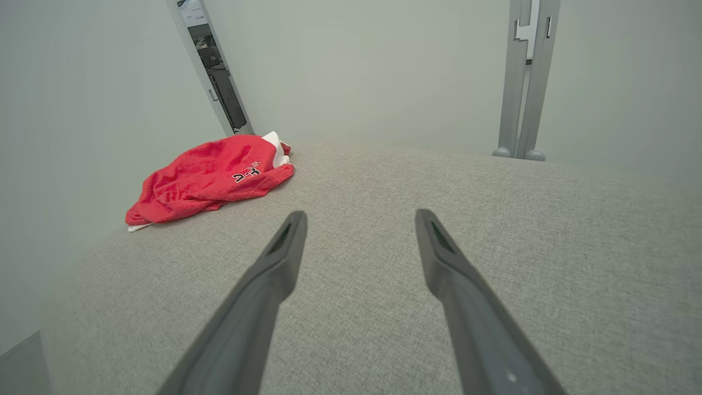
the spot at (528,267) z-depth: 20 cm
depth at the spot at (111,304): 28 cm
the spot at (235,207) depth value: 37 cm
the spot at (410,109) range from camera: 72 cm
